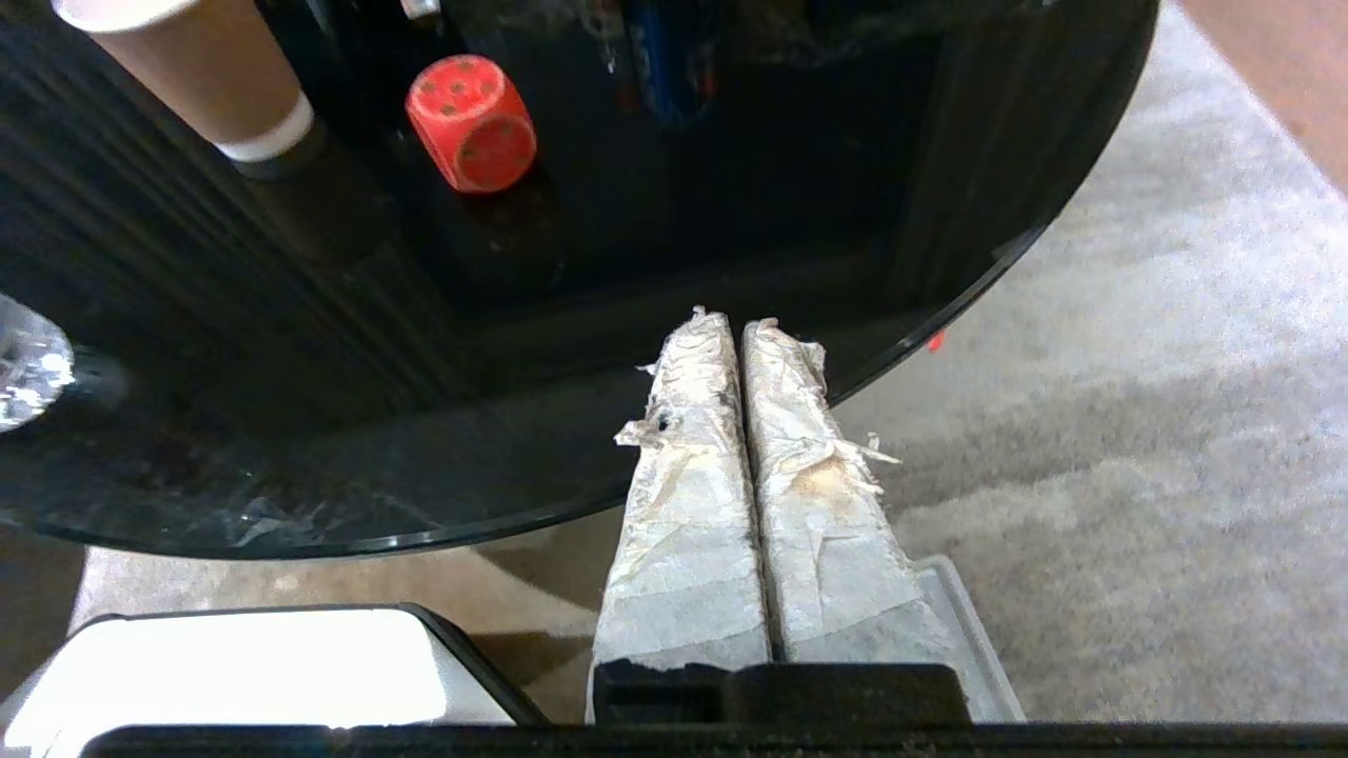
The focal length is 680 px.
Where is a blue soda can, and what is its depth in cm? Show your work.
Pixel: (686, 72)
Edge pixels: (635, 63), (713, 63)
Size in pixels = 713 - 635 = 78 px
True size ~ 4.6 cm
Depth = focal length * true size / size in pixels = 680 * 4.6 / 78 = 40.1 cm
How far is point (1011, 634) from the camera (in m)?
0.624
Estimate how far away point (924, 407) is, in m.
0.729
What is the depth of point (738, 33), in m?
0.401
